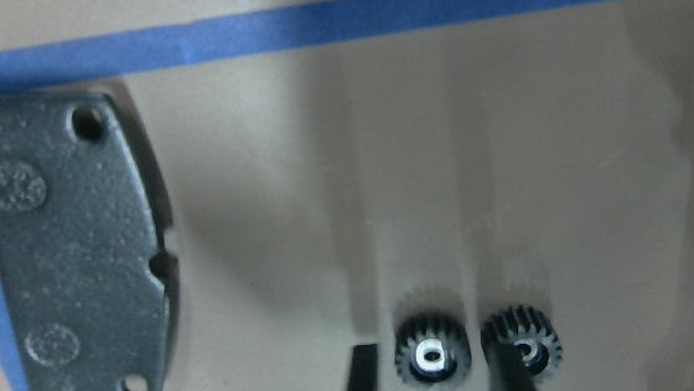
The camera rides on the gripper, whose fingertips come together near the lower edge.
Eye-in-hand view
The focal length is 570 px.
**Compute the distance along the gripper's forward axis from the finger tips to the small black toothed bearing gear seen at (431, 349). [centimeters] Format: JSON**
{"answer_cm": 0.7}

